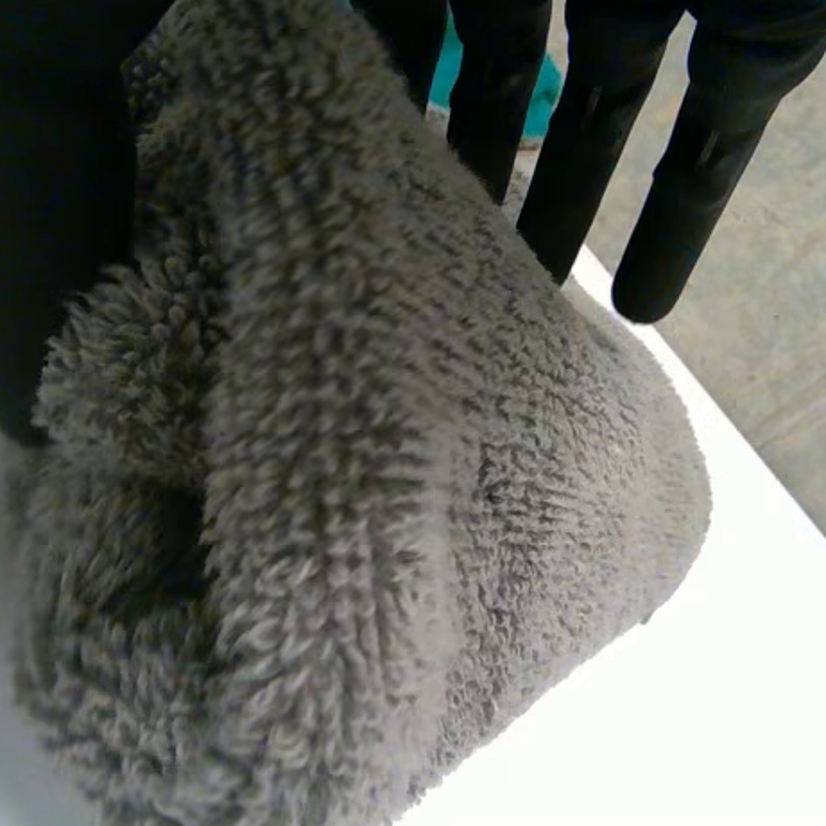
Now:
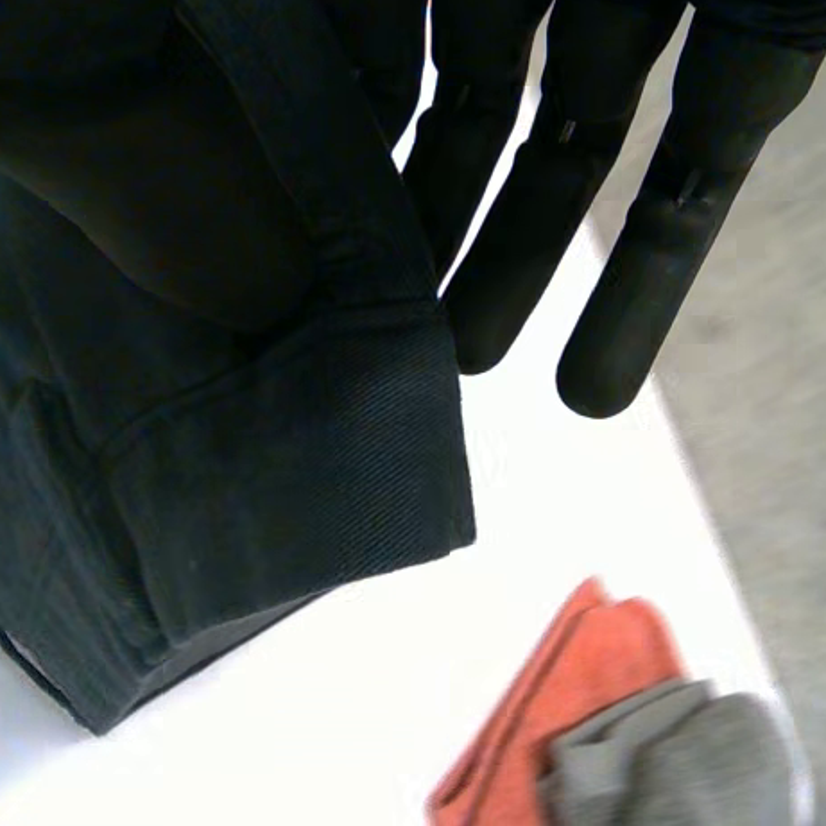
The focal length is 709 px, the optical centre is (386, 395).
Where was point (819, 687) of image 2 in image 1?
out of view
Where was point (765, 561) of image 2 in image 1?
out of view
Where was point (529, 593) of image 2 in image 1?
out of view
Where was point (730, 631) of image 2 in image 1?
out of view
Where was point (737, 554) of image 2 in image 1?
out of view
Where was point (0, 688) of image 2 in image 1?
out of view
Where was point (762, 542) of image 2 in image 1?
out of view
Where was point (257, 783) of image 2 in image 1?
out of view
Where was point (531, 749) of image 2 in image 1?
out of view
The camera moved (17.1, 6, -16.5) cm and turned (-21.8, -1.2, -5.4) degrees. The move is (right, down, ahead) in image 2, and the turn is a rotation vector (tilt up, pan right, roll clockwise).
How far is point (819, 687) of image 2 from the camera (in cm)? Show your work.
In image 1: out of view, so can't triangulate
Depth: about 64.0 cm
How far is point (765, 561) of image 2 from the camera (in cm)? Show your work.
In image 1: out of view, so can't triangulate
Depth: about 65.9 cm
